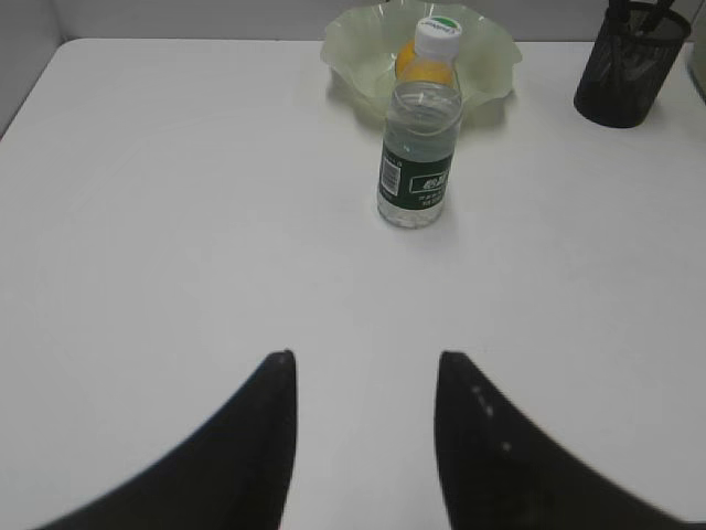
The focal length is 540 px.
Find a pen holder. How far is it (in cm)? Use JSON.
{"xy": [631, 61], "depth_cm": 53.7}
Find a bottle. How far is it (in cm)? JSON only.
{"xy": [423, 124], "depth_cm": 39.7}
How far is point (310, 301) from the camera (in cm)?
41.9
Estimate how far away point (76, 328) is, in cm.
39.6
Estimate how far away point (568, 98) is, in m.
0.62
